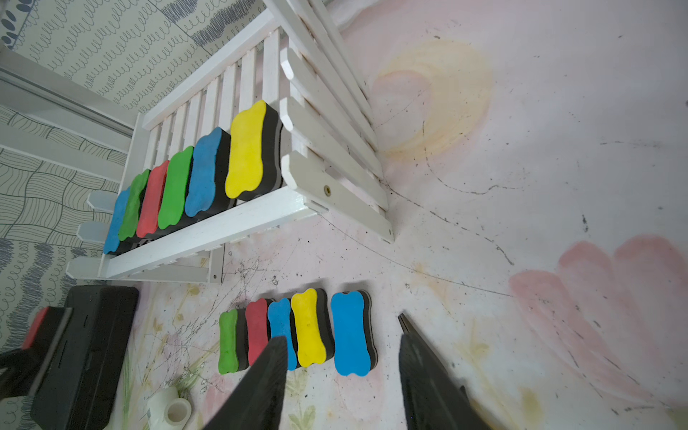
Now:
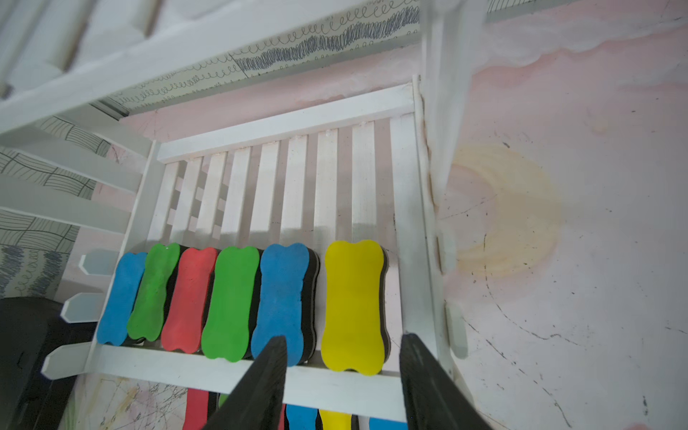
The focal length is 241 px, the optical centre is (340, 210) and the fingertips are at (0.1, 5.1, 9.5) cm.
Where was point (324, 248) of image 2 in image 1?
[232, 124]
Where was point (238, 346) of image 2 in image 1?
[177, 212]
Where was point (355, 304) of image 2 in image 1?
[245, 148]
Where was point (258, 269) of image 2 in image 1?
[192, 157]
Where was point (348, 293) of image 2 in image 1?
[242, 143]
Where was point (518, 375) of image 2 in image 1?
[461, 233]
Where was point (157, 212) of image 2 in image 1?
[145, 164]
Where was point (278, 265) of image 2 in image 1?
[203, 148]
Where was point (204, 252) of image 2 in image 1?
[162, 165]
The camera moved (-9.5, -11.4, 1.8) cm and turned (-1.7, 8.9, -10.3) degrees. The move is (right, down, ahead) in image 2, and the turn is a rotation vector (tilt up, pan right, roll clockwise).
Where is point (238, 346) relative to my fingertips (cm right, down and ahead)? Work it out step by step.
In image 1: (177, 212)
Lens distortion: small
Corrected for the turn = (177, 212) rotated by (1.7, -8.9, 10.3) degrees = (119, 168)
Disparity in y = 168 - 346 = -178 px
Pixels from centre = 168 - 210 = -42 px
Depth = (focal length * move down - pixels from centre * move ahead) / disparity = (241 * (-11.4) - (-42) * 1.8) / (-178) = (-2747.4 - (-75.6)) / (-178) = -2671.8 / (-178) = 15.0 cm
Right of the camera ~ -6.4 cm
Down from the camera ~ 7.9 cm
Offset = (right, down, depth) - fingertips = (-6.4, 7.9, 15.0) - (0.1, 5.1, 9.5) = (-6.5, 2.8, 5.5) cm
Would the fingertips close on that exact spot? no
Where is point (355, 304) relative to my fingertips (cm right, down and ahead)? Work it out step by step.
In image 1: (245, 148)
Lens distortion: small
Corrected for the turn = (245, 148) rotated by (1.7, -8.9, 10.3) degrees = (212, 114)
Disparity in y = 114 - 304 = -190 px
Pixels from centre = 114 - 210 = -96 px
Depth = (focal length * move down - pixels from centre * move ahead) / disparity = (241 * (-11.4) - (-96) * 1.8) / (-190) = (-2747.4 - (-172.8)) / (-190) = -2574.6 / (-190) = 13.6 cm
Right of the camera ~ 0.8 cm
Down from the camera ~ 5.0 cm
Offset = (right, down, depth) - fingertips = (0.8, 5.0, 13.6) - (0.1, 5.1, 9.5) = (0.7, -0.1, 4.1) cm
Would the fingertips close on that exact spot? no
